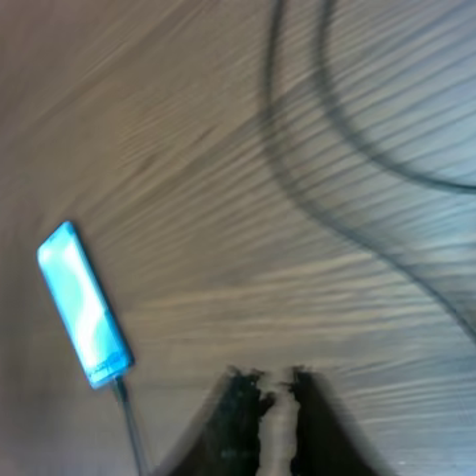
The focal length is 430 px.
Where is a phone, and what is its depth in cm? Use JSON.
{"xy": [91, 325], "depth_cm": 42.4}
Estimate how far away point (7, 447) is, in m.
0.57
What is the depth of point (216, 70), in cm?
31.7
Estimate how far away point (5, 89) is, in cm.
46.3
